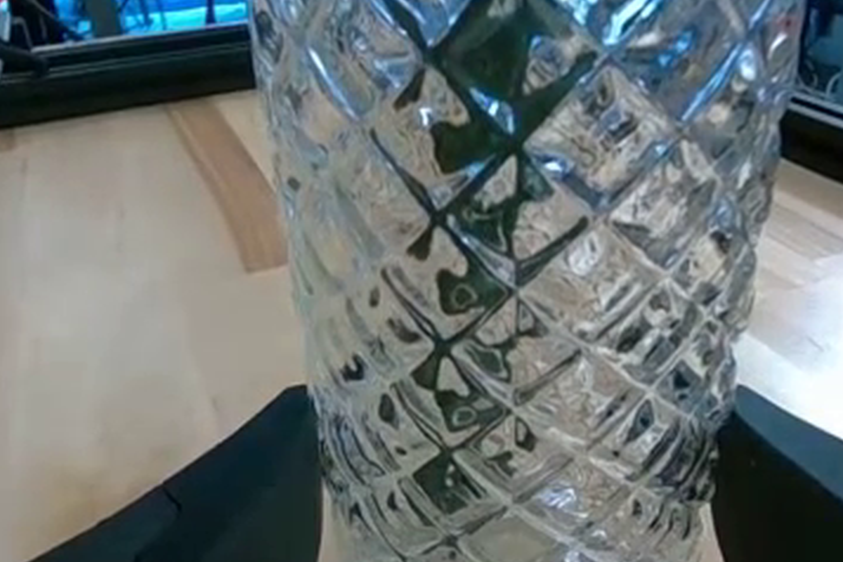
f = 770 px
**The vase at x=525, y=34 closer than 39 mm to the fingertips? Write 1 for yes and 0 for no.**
0

